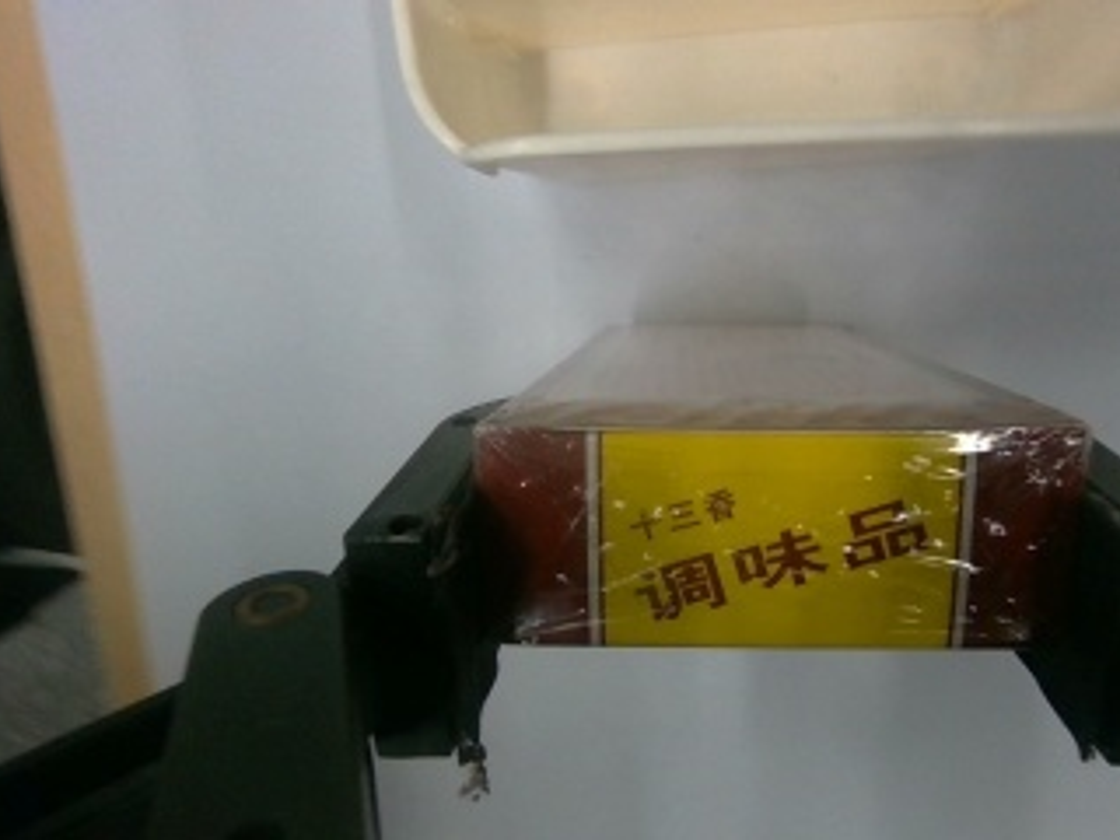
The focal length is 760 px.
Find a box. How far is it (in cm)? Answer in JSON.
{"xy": [761, 484], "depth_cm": 6.5}
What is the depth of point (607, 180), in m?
0.200
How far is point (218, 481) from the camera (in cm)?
22.1
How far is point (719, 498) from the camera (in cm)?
6.6
